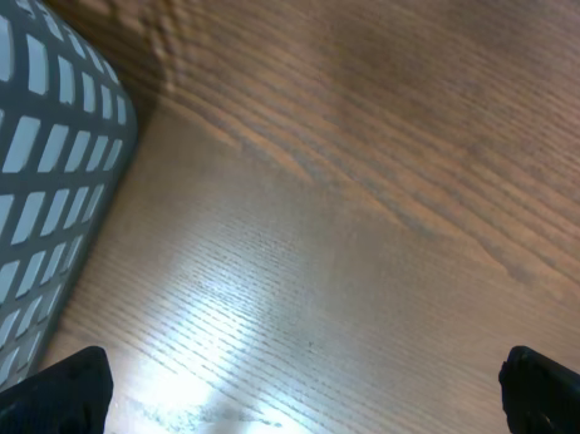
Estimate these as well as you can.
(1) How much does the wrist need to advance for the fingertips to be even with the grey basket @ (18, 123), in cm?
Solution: 8.4
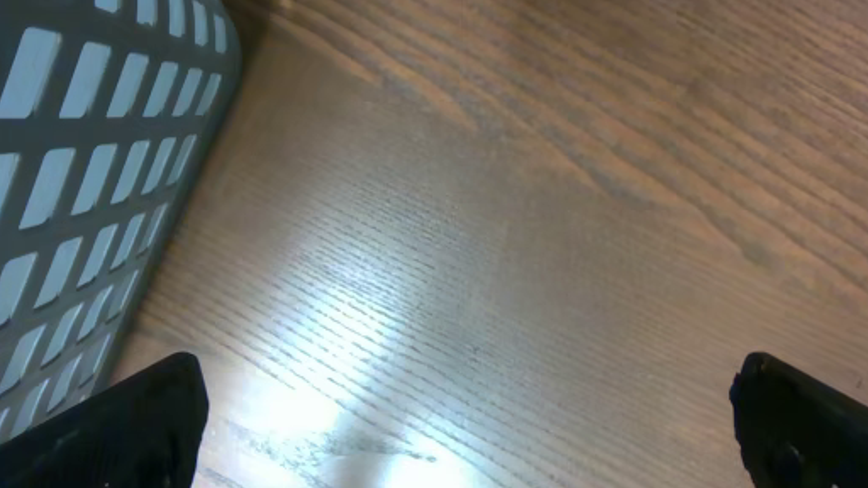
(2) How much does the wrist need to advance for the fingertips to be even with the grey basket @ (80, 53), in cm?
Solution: 8.5
